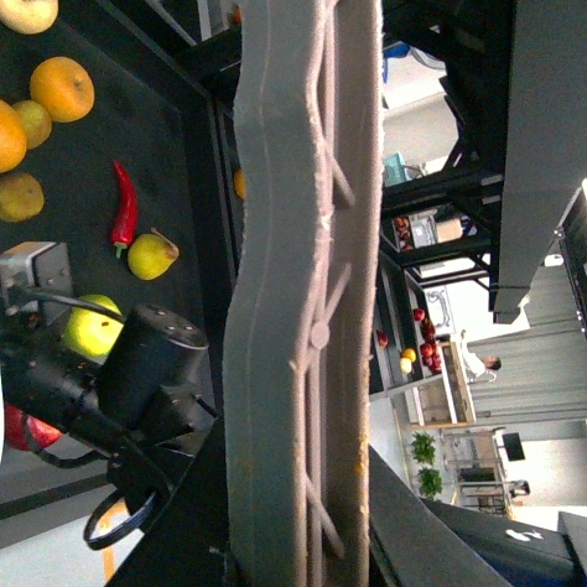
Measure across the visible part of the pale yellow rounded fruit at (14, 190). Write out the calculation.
Physical size ≈ 5.6 cm
Endpoints: (10, 173), (22, 221)
Size in the image = √((22 - 10)² + (221 - 173)²) = 49 px
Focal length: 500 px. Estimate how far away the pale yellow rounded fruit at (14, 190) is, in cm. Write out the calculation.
Distance from the camera = focal length × physical size / size in the image = 500 × 5.6 / 49 = 57.1 cm
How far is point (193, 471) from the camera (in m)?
0.07
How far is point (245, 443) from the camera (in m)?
0.06
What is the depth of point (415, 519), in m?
0.07
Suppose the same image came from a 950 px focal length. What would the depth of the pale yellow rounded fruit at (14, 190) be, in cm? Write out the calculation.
Distance from the camera = focal length × physical size / size in the image = 950 × 5.6 / 49 = 108.6 cm
